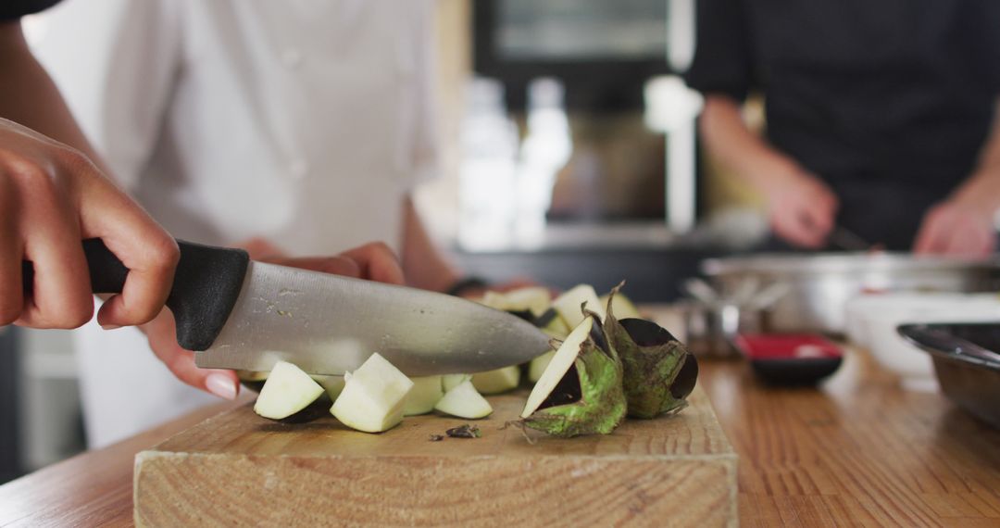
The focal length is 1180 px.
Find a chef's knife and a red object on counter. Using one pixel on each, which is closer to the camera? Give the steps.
Chef's knife: pixel (320, 319), depth ≈ 76.0 cm
Red object on counter: pixel (790, 357), depth ≈ 99.8 cm
Compare the depths: 76.0 < 99.8
Answer: chef's knife
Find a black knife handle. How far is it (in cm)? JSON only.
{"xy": [188, 290], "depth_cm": 71.7}
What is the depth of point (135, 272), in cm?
66.4
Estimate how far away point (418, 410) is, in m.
0.769
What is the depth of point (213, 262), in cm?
72.0
